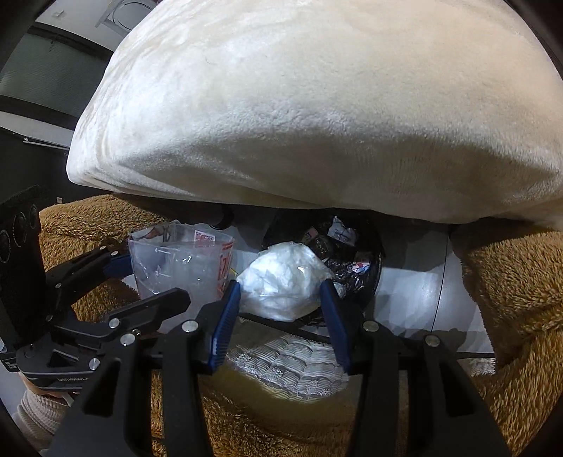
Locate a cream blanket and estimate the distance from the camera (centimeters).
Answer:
[317, 105], 8.5 centimeters

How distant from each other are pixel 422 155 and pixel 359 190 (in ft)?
0.219

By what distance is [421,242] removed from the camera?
0.430 metres

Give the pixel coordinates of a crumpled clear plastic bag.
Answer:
[282,281]

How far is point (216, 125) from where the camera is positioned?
109 millimetres

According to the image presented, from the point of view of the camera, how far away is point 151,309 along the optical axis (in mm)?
99

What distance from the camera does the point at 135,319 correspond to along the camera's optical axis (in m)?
0.091

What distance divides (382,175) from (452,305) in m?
0.496

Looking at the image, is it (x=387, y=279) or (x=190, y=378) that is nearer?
(x=190, y=378)

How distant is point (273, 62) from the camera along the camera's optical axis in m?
0.085

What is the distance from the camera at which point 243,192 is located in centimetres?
20.8

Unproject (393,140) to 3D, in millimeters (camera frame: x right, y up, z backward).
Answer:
(53, 43, -84)

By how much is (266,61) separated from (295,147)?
5.2 cm

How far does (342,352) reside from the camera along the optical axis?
70 mm

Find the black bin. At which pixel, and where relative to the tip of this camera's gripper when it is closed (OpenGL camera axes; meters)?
[352,253], offset (0.167, -0.010, -0.343)

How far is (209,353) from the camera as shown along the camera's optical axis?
0.215 ft

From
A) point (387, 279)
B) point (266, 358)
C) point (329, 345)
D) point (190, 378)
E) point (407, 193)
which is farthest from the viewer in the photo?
point (387, 279)

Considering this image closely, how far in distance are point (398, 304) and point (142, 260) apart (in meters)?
0.521

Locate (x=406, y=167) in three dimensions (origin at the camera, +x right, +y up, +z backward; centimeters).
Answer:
(7.2, 3.7, -10.2)

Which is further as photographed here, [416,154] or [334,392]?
[334,392]

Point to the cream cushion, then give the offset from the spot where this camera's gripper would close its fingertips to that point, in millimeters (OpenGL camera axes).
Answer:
[317,123], offset (17, 88, 38)
